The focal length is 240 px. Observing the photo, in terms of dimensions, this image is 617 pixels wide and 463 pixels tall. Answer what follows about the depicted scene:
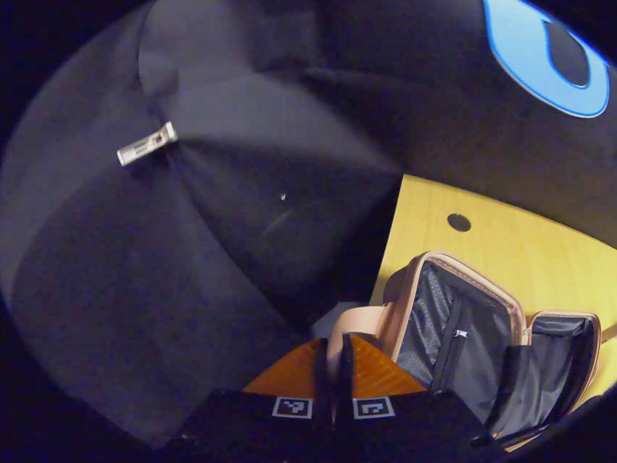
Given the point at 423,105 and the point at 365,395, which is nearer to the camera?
the point at 365,395

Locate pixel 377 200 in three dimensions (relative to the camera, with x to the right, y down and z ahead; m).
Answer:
(0.165, -0.087, 0.533)

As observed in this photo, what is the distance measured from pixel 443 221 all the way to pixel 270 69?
1.492 ft

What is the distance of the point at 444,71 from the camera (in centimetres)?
22.2

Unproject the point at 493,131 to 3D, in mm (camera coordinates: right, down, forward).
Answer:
(328, -211, 280)

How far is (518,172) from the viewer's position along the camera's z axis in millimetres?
321

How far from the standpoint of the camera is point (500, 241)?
0.35 meters

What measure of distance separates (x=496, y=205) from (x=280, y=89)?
54.8 cm

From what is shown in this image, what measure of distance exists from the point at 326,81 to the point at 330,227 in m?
0.36

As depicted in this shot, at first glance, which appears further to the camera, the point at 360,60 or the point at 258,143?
the point at 258,143

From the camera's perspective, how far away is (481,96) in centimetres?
23.1

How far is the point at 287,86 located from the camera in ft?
1.04

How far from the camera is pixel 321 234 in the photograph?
0.54 metres

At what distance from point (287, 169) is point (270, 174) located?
0.109 feet

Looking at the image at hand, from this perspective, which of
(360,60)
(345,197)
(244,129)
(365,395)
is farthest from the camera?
(345,197)

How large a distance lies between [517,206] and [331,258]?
521mm

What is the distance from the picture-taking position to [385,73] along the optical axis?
0.876 ft

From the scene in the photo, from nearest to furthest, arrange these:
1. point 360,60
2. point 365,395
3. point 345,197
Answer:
point 365,395
point 360,60
point 345,197

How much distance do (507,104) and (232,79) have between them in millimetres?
462

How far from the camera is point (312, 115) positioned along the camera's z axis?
362 mm

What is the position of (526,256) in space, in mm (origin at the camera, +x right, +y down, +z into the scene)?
(450, 59, 317)

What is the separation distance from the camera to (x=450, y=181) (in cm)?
44.0

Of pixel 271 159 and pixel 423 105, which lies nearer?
pixel 423 105
